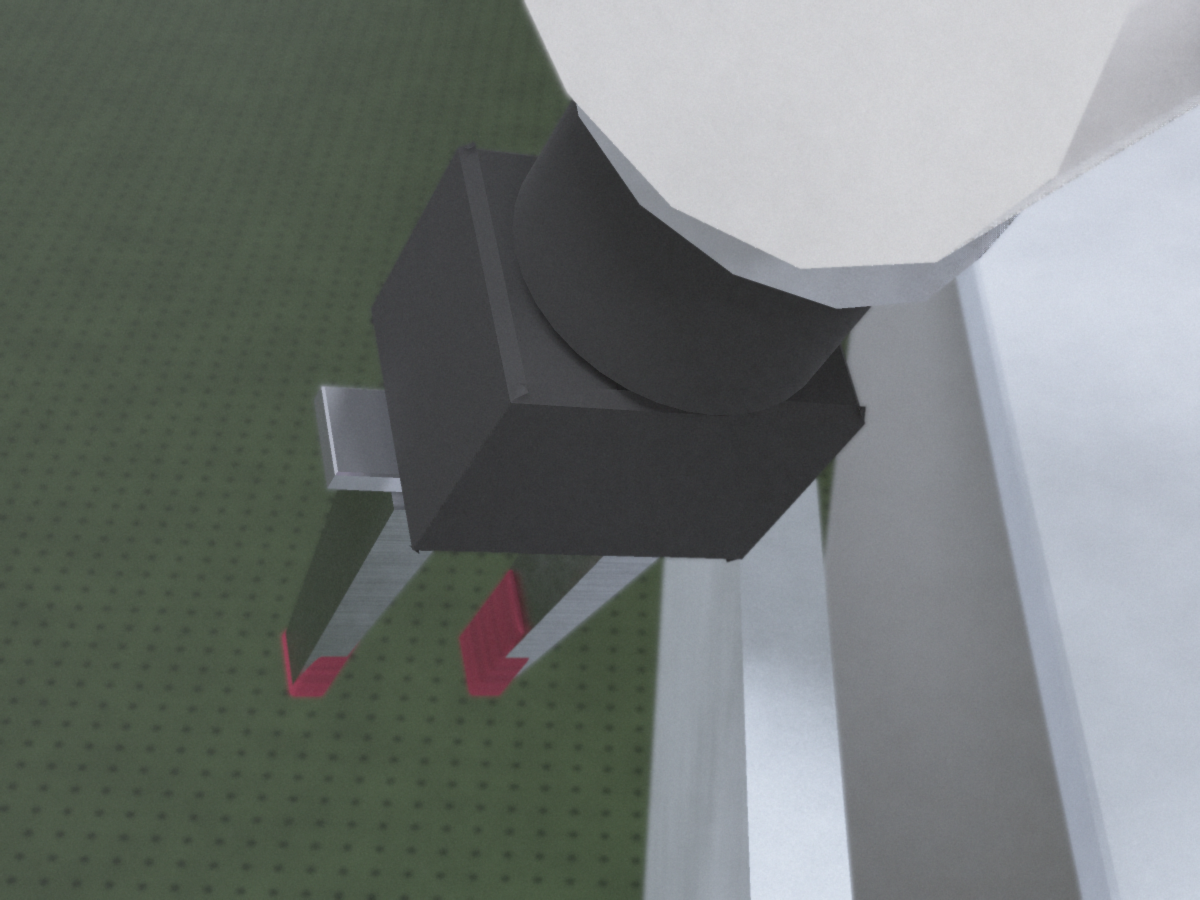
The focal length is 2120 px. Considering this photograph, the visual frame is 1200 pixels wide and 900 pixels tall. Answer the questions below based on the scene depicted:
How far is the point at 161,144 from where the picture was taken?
2.62m

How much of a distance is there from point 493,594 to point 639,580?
4.802ft

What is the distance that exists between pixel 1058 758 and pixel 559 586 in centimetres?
24.7

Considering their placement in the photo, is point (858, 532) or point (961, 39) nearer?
point (961, 39)

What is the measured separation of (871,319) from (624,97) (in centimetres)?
89.8

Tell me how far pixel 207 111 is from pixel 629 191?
8.043 feet

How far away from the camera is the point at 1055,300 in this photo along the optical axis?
0.82m

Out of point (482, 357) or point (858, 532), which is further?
point (858, 532)

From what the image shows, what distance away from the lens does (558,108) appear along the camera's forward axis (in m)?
2.74

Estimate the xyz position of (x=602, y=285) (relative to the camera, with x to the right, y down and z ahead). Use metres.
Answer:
(0.000, -0.027, 0.345)

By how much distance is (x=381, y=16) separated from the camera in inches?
116.29

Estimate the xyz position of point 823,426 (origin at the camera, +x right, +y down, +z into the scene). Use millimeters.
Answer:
(40, -4, 380)

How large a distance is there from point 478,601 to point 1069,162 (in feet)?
5.54

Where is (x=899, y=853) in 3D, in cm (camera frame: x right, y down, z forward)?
(20.0, 26.9, 141.6)

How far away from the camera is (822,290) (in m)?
0.32

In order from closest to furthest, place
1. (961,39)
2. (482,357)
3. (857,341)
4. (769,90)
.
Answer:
(961,39)
(769,90)
(482,357)
(857,341)

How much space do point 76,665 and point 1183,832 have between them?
1386 mm

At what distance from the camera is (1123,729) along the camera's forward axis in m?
0.62

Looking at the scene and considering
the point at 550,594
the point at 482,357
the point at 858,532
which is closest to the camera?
the point at 482,357

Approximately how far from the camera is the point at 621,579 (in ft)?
1.49

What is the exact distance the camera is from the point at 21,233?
7.983 ft

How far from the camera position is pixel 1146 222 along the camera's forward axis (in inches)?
34.49

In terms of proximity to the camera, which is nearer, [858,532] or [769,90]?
[769,90]
